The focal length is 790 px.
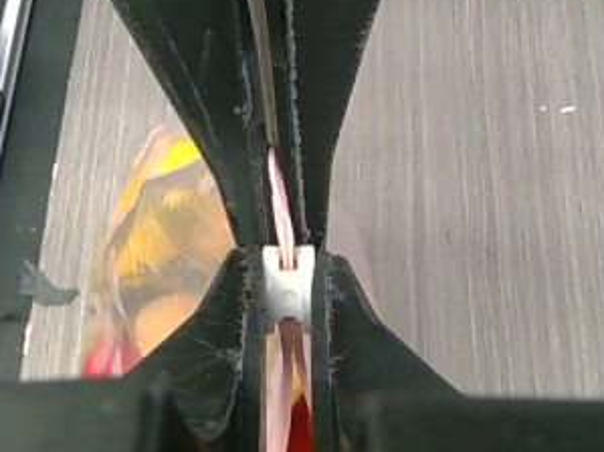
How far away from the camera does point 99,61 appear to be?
20.17 inches

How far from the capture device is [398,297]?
1.580 feet

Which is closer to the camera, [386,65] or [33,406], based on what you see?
[33,406]

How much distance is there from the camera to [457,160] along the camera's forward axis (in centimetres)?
51.3

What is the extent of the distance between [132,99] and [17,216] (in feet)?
0.334

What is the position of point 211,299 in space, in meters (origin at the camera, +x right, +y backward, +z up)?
(-0.013, -0.117, -0.011)

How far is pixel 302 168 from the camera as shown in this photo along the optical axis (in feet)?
0.459

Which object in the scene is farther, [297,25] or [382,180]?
[382,180]

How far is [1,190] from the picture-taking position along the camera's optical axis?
0.486 meters

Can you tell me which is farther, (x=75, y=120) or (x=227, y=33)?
(x=75, y=120)

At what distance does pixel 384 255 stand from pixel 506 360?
0.095m

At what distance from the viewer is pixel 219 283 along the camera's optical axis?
0.413ft

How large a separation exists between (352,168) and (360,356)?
41.3cm

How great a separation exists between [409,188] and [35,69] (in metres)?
0.255

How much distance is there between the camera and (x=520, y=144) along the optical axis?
0.521 meters

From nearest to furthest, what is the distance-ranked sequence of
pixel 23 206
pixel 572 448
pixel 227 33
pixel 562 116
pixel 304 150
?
1. pixel 572 448
2. pixel 227 33
3. pixel 304 150
4. pixel 23 206
5. pixel 562 116

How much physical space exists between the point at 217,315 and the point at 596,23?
52.4cm

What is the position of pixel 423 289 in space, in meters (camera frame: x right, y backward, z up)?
(0.074, -0.484, -0.038)

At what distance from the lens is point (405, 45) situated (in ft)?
1.758

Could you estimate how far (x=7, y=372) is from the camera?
1.490 ft

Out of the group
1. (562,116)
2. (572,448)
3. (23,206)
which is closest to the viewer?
(572,448)

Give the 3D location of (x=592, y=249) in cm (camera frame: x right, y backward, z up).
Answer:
(18.5, -50.2, -1.4)

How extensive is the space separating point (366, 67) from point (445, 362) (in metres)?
0.200
